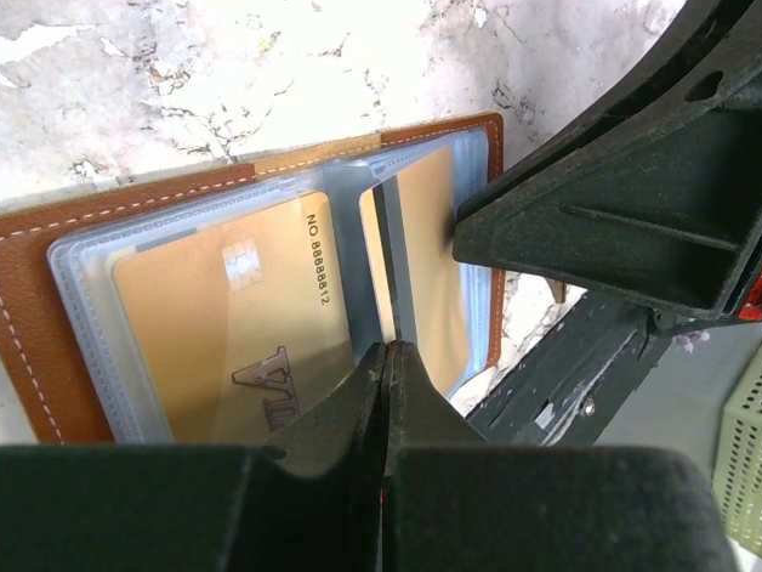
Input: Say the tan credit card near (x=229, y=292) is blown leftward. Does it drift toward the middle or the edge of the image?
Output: the edge
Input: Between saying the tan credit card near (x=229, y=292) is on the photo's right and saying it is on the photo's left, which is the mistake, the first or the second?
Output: the first
